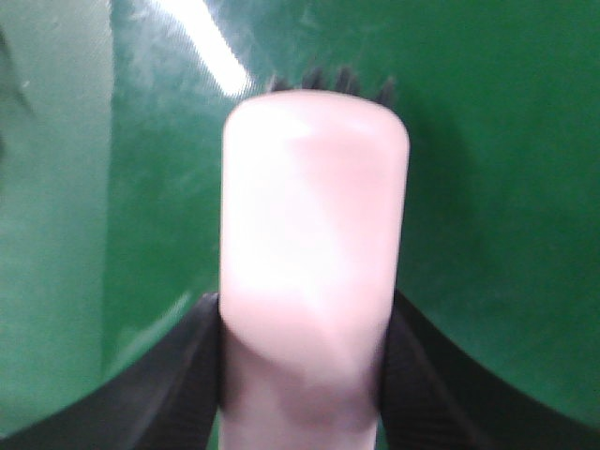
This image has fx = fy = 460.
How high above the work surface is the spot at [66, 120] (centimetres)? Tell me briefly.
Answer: Measured up from the work surface, the spot at [66, 120] is at 0.0 cm.
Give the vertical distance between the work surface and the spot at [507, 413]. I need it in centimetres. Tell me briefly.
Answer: The spot at [507, 413] is 13.4 cm above the work surface.
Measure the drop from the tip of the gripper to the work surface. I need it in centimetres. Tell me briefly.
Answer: The tool tip's height over the work surface is 9.4 cm.
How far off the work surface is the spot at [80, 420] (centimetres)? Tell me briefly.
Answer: Relative to the work surface, the height of the spot at [80, 420] is 13.8 cm.
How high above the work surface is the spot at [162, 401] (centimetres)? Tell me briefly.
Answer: Measured up from the work surface, the spot at [162, 401] is at 13.7 cm.
